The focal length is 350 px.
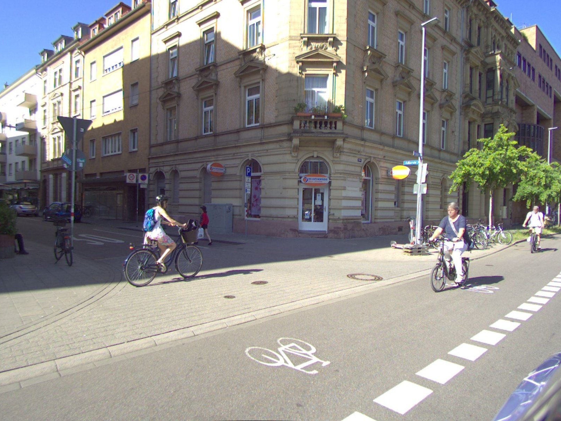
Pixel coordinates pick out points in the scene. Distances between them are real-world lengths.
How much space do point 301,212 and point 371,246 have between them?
6.30 metres

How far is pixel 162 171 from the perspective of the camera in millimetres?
22948

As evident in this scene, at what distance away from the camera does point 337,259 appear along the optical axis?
34.8ft

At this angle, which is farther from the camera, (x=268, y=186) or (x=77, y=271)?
(x=268, y=186)

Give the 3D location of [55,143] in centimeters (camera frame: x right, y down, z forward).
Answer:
(-2274, -653, 3368)

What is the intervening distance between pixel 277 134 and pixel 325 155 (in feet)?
8.21

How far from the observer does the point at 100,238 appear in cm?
1453

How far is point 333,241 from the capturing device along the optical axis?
48.2ft

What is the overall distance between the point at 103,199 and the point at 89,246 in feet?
55.4

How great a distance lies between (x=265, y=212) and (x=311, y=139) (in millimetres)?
4007

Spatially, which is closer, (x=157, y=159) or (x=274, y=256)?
(x=274, y=256)

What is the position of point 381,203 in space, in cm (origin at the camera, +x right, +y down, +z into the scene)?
(525, -35, 1862)

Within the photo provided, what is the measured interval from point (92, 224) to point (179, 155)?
26.3 feet

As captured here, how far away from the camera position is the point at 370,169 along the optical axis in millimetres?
19018

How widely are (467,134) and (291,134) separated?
16.8 metres

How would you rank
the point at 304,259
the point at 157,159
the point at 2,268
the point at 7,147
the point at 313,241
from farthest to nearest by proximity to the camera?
the point at 7,147, the point at 157,159, the point at 313,241, the point at 304,259, the point at 2,268

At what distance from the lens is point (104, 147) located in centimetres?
2777

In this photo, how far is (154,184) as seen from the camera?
23.3m

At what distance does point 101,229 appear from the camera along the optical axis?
1898 cm

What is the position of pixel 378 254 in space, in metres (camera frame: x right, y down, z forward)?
(3.20, 1.39, 11.65)

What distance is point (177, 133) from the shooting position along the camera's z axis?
2140cm

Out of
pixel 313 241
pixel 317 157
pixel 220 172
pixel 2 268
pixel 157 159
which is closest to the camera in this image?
pixel 2 268

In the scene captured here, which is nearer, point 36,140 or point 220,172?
point 220,172
